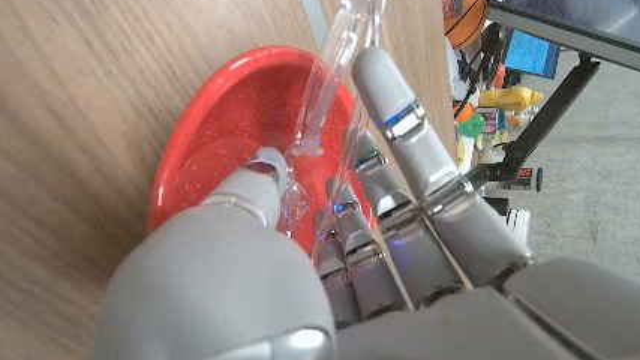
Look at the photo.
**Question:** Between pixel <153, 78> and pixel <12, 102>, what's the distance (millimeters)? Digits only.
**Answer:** 55

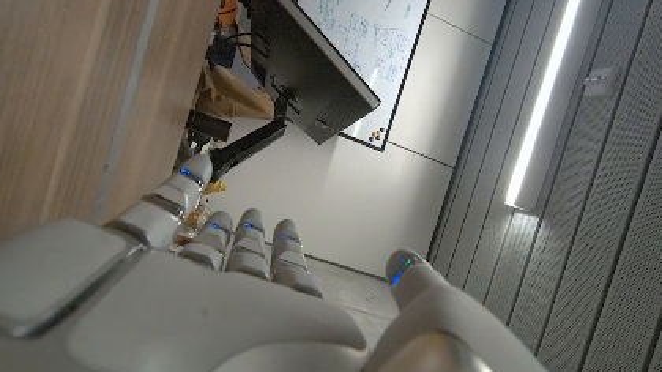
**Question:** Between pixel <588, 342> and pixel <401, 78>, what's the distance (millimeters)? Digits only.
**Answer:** 1557

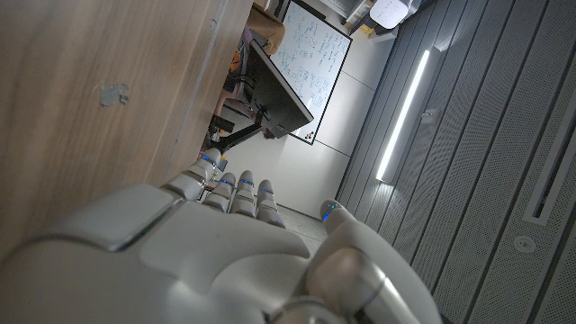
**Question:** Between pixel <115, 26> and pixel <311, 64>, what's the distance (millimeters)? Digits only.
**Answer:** 2276

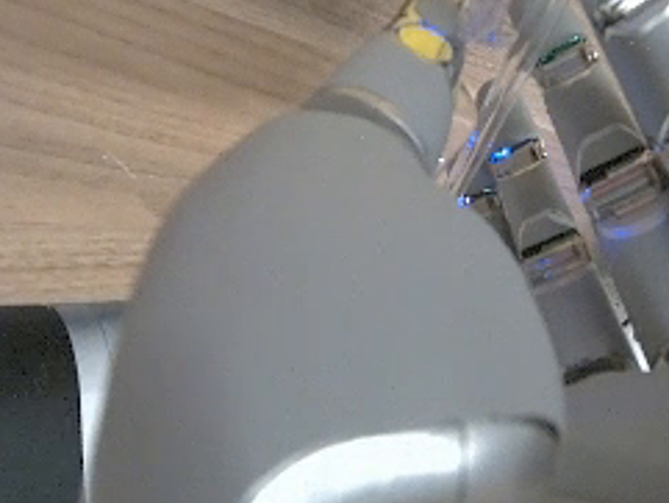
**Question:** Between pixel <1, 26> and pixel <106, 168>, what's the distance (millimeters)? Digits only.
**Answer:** 50

